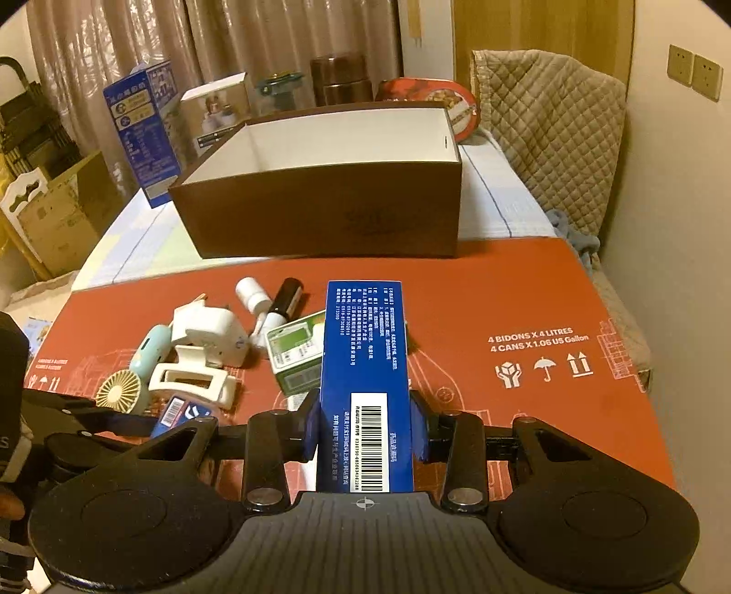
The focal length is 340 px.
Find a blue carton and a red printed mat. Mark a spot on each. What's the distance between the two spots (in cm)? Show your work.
Blue carton: at (365, 365), depth: about 13.5 cm
Red printed mat: at (526, 283), depth: about 34.6 cm
Difference in the image plane: about 18.6 cm
Depth difference = 34.6 - 13.5 = 21.1 cm
Distance = sqrt(difference in the image plane^2 + depth difference^2) = sqrt(18.6^2 + 21.1^2) = 28.1 cm
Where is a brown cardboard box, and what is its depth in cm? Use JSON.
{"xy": [328, 214], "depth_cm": 35.7}
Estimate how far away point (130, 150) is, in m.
0.47
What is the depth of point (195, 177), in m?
0.40
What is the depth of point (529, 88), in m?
0.55
